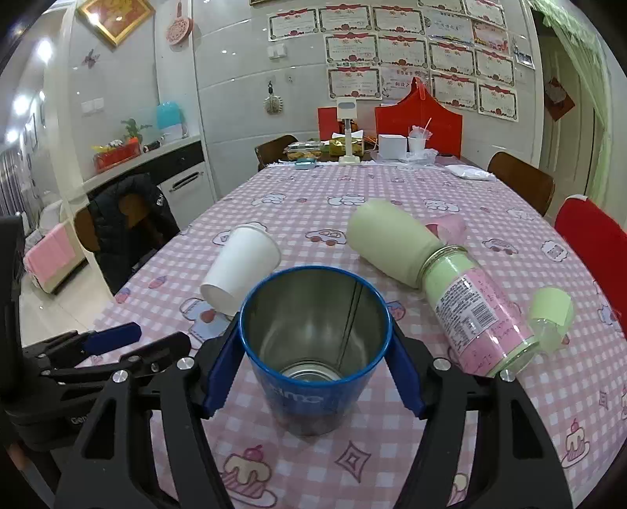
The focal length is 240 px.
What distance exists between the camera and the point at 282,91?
109.5cm

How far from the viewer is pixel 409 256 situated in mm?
233

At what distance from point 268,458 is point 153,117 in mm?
1839

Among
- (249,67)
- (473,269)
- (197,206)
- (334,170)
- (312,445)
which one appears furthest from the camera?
(197,206)

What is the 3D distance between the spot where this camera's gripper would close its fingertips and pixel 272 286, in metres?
0.030

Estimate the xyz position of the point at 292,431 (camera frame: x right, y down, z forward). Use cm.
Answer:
(-1.4, 12.6, 14.0)

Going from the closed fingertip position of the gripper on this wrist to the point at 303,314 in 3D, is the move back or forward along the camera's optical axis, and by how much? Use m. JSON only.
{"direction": "forward", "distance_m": 0.019}

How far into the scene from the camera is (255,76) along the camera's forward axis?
1060 millimetres

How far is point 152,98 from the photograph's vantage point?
3.648 feet

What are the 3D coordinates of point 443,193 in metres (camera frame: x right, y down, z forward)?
(0.317, -0.150, 0.507)

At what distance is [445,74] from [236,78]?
115.3 cm

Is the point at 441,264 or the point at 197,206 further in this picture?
the point at 197,206

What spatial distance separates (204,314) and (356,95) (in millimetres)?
1238

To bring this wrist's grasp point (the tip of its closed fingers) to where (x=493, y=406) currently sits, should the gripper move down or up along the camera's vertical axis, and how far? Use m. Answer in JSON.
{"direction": "down", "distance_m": 0.017}

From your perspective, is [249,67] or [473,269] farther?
[249,67]

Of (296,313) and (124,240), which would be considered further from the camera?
(124,240)

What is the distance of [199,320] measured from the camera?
0.815 feet

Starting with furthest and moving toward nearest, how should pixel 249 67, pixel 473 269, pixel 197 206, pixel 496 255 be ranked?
pixel 197 206 > pixel 249 67 > pixel 496 255 > pixel 473 269

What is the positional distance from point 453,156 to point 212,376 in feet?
3.705

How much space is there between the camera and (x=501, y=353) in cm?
11.7

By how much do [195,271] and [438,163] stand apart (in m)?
0.806

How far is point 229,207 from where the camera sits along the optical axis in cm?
51.8

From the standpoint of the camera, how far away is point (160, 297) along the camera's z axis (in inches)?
11.14

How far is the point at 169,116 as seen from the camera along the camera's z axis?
44.43 inches

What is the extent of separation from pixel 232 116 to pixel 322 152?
764mm

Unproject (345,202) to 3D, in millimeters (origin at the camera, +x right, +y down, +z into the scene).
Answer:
(68, -111, 488)

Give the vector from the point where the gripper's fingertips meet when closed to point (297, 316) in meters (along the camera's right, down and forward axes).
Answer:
(-0.010, 0.001, 0.018)
